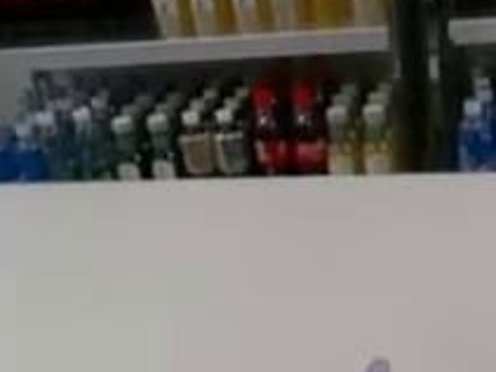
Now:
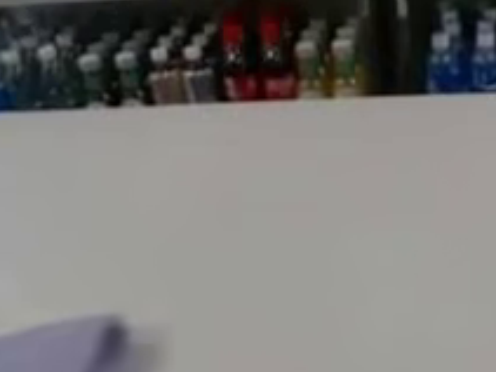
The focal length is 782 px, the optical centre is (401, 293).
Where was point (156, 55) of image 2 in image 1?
[187, 118]
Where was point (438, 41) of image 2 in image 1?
[470, 107]
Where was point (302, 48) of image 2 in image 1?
[333, 112]
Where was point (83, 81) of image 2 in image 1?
[115, 142]
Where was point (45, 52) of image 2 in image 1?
[80, 115]
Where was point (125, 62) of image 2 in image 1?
[157, 124]
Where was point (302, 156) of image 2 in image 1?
[330, 238]
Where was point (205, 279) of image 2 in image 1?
out of view
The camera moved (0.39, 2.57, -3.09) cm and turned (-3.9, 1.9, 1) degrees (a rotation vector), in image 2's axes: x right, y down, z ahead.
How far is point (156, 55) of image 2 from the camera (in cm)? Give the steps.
Same point in image 1: (187, 118)
Lens distortion: small
Corrected for the turn = (187, 118) rotated by (3.9, -1.9, -1) degrees = (151, 63)
Disparity in y = 63 - 55 = 8 px, too small to triangulate
Depth by eye: about 149.5 cm
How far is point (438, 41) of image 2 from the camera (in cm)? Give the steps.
Same point in image 1: (470, 107)
Lens distortion: small
Corrected for the turn = (470, 107) rotated by (3.9, -1.9, -1) degrees = (441, 49)
Disparity in y = 49 - 41 = 8 px, too small to triangulate
Depth by eye: about 143.7 cm
